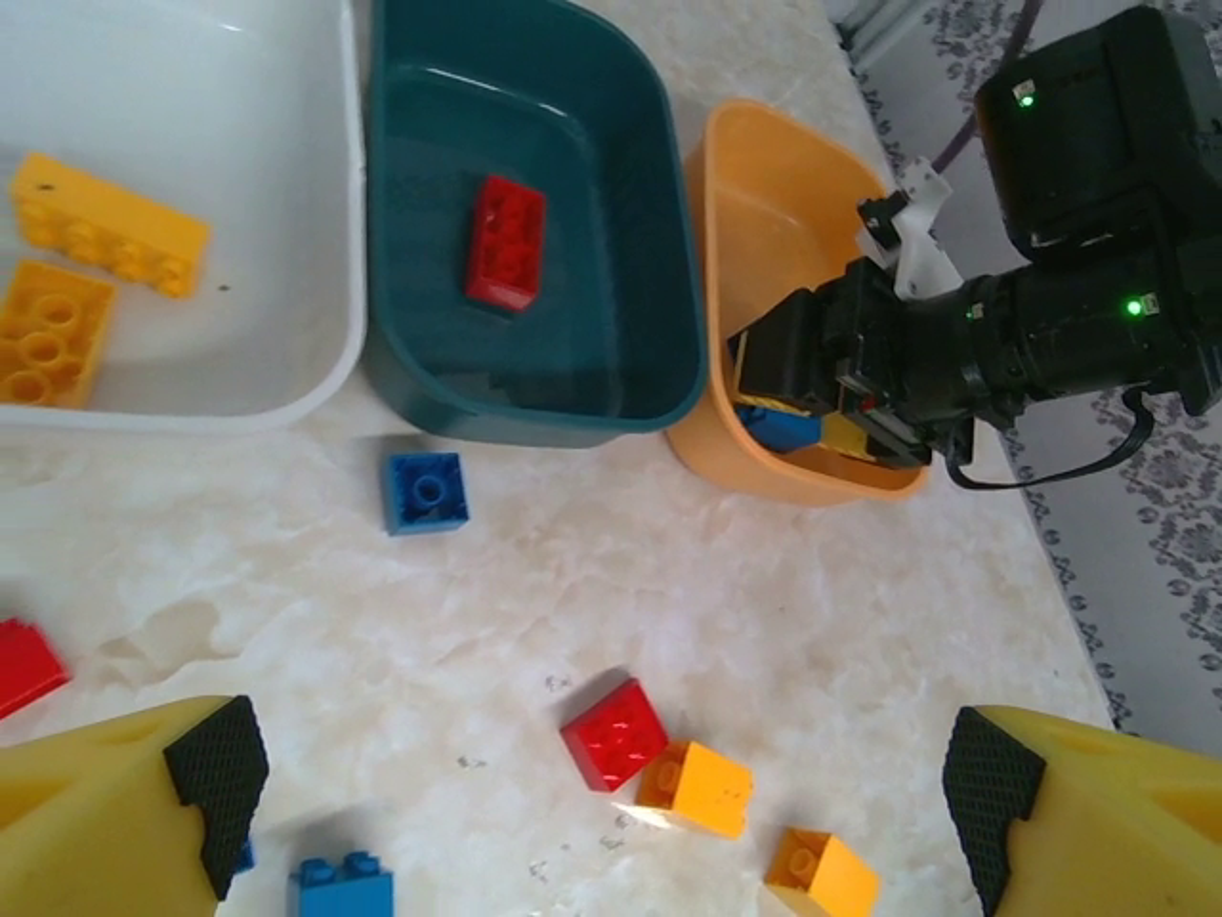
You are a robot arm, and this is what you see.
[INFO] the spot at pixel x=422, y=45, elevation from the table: 20 mm
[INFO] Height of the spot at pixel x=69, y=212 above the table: 34 mm
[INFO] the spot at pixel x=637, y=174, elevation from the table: 40 mm
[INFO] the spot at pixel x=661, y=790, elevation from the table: 18 mm
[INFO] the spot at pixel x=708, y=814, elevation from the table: 30 mm
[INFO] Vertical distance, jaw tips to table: 242 mm
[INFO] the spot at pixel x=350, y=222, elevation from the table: 68 mm
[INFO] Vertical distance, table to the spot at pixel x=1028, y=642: 0 mm
